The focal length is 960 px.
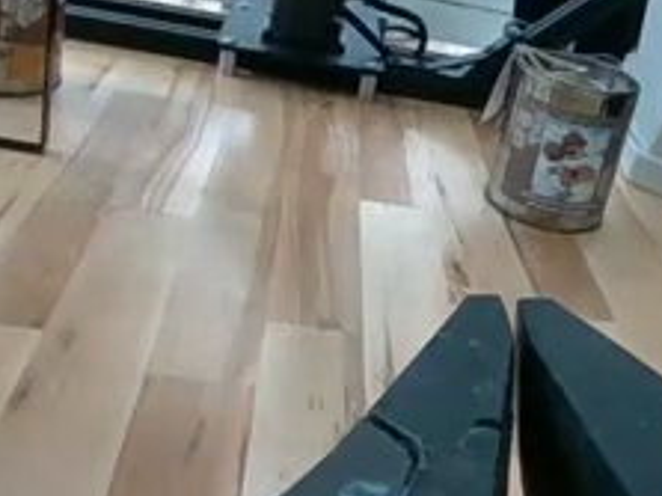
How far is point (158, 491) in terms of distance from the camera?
34.3 centimetres

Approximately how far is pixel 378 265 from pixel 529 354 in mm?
419

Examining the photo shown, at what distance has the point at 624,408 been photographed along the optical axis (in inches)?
2.98

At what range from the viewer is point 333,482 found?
6.7 centimetres

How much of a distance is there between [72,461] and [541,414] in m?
0.29

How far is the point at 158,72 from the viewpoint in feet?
2.37

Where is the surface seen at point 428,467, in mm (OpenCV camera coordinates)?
(7, 15, 68)

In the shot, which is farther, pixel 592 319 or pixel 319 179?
pixel 319 179

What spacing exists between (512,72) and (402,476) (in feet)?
1.80

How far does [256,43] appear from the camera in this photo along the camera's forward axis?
2.465 feet

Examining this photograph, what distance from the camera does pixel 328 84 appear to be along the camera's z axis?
76.1 centimetres

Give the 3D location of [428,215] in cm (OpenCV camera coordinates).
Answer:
(6.0, -2.0, 57.5)

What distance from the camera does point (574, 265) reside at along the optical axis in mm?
548

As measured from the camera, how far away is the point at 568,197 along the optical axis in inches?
22.61

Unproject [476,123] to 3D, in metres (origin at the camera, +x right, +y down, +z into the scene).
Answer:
(0.115, -0.097, 0.739)

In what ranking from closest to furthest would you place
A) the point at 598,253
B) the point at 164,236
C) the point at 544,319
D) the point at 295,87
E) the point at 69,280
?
the point at 544,319 < the point at 69,280 < the point at 164,236 < the point at 598,253 < the point at 295,87

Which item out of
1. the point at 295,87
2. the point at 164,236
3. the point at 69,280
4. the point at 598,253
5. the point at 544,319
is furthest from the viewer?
the point at 295,87

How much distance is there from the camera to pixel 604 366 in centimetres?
8.5

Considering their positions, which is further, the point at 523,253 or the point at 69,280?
the point at 523,253

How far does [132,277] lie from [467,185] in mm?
252

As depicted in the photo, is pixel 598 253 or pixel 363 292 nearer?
pixel 363 292

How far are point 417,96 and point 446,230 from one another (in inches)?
9.40

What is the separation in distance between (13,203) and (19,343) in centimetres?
12.6
